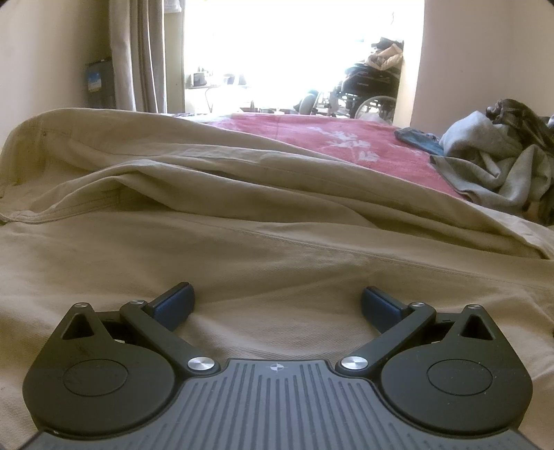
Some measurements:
- Give me the depth of the point at (300, 62). Round it. Tell me briefly.
- The depth is 88 in.
- Is the point at (379, 430) more in the foreground than the point at (119, 93)? Answer yes or no.
- Yes
- What's the z-distance of the point at (319, 192) from the camera? Round it. Tell me briefly.
- Somewhere near 8 in.
- Which is farther from the spot the photo was taken from, the point at (440, 88) or the point at (328, 68)? Tell me briefly.
- I think the point at (328, 68).
